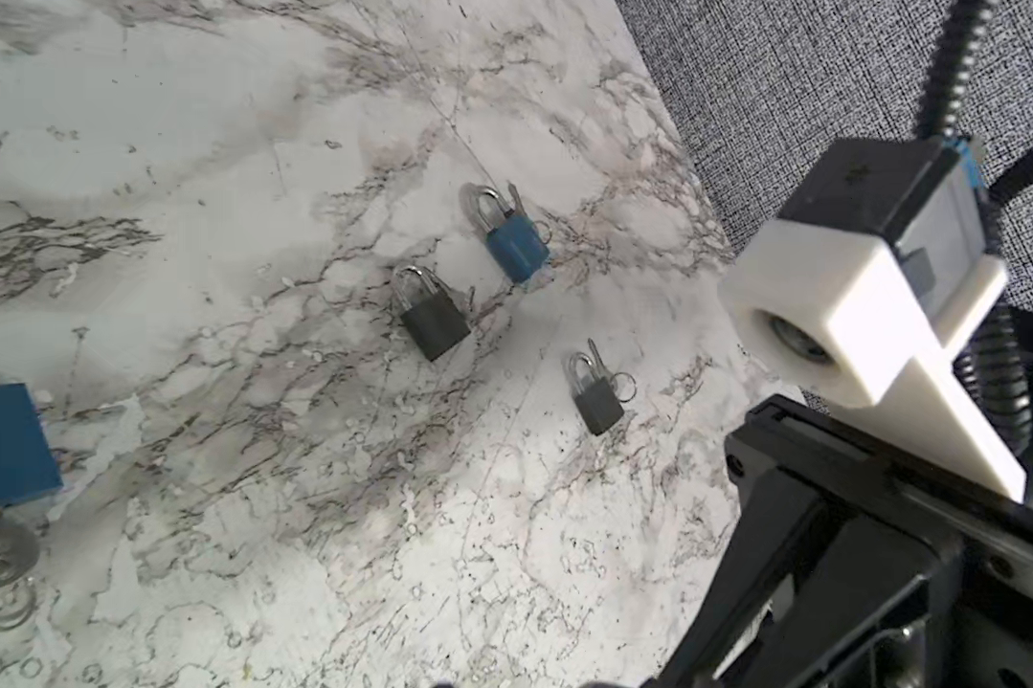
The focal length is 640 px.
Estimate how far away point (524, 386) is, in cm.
39.2
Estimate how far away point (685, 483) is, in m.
0.478
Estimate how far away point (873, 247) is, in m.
0.121
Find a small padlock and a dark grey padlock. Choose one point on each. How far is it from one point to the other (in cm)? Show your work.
Small padlock: pixel (516, 242), depth ≈ 41.6 cm
Dark grey padlock: pixel (592, 381), depth ≈ 43.9 cm
Offset across the image ≈ 9.8 cm
Depth offset = 43.9 − 41.6 = 2.3 cm
Distance = √(offset across the image² + depth offset²) = √(9.8² + 2.3²) = 10.1 cm
